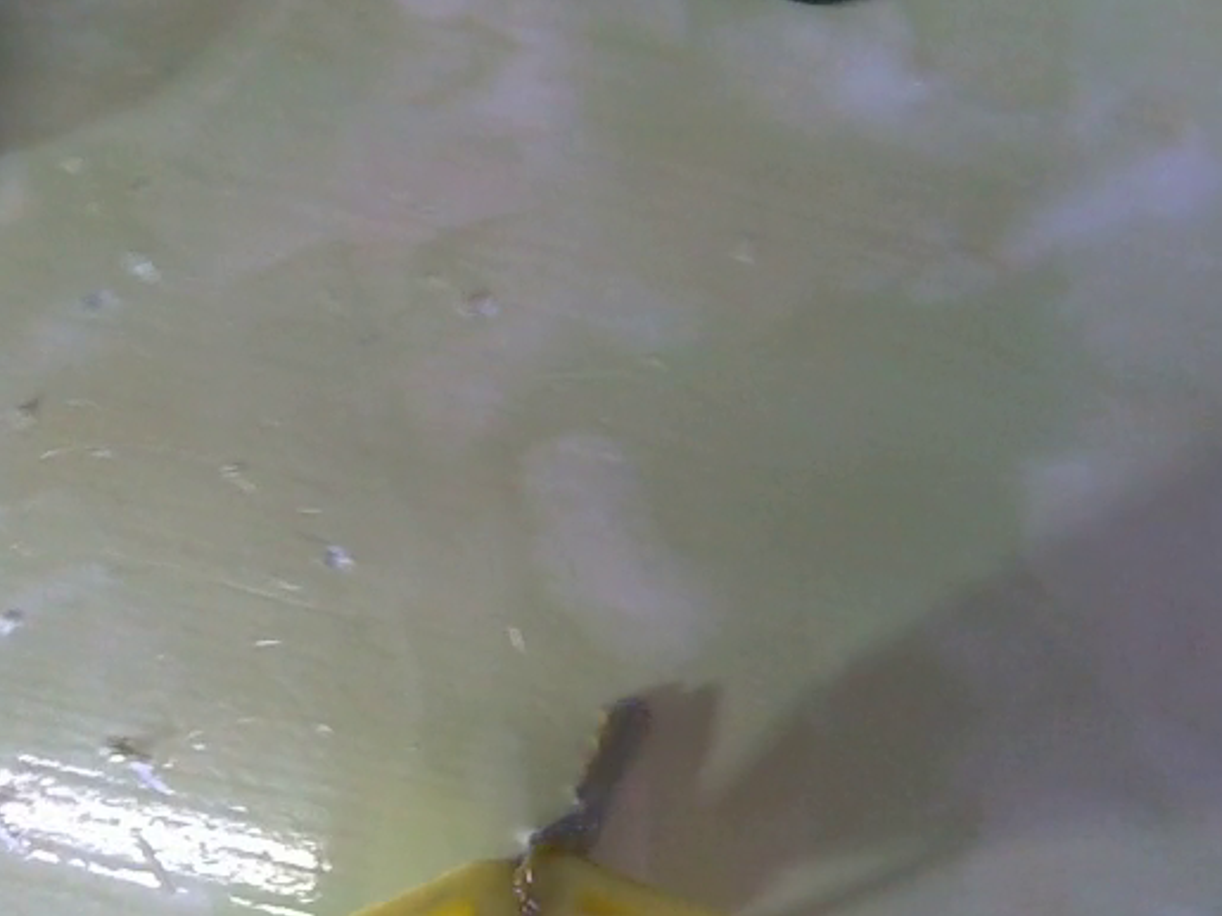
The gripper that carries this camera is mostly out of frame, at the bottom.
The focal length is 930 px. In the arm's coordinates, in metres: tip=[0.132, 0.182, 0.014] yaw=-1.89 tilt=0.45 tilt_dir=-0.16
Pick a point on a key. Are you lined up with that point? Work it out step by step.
Key: pixel (594, 784)
Spot straight below the gripper: (531, 879)
Gap right in the image ≈ 0.007 m
Gap up in the image ≈ 0.011 m
Image right, in the arm's axes = (cos(yaw), sin(yaw)) = (cos(-1.89), sin(-1.89)) = (-0.314, -0.949)
Image up, in the arm's axes = (-sin(yaw), cos(yaw)) = (0.949, -0.314)
Move = gap right * image right + gap up * image up = 0.007 * (-0.314, -0.949) + 0.011 * (0.949, -0.314) = (0.008, -0.010) m
New position = tip + move = (0.132, 0.182) + (0.008, -0.010) = (0.140, 0.172) m
Length of the move = sqrt(0.008^2 + (-0.010)^2) = 0.013 m
Lined up (within 0.02 m)? 0.013 < 0.02, so yes
